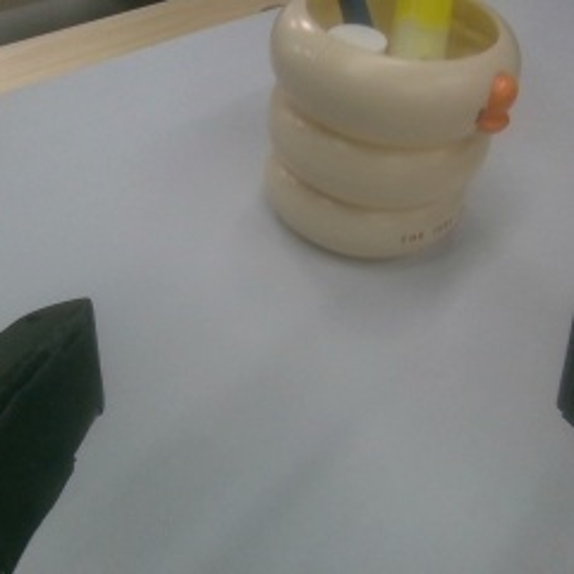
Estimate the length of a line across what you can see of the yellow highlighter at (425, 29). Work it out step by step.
True span ≈ 2.4 cm
Edge pixels: (393, 29), (448, 29)
Span in the image = 448 - 393 = 55 px
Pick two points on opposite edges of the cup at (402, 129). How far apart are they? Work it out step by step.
True span ≈ 9.3 cm
Edge pixels: (271, 129), (498, 129)
Span in the image = 498 - 271 = 227 px
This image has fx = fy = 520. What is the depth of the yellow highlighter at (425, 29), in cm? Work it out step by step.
Depth = focal length * true span / span in the image = 520 * 2.4 / 55 = 22.7 cm
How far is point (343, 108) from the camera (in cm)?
19.4
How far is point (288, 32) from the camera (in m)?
0.200
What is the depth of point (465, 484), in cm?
18.8
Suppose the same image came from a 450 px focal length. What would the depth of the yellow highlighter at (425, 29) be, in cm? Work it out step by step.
Depth = focal length * true span / span in the image = 450 * 2.4 / 55 = 19.6 cm
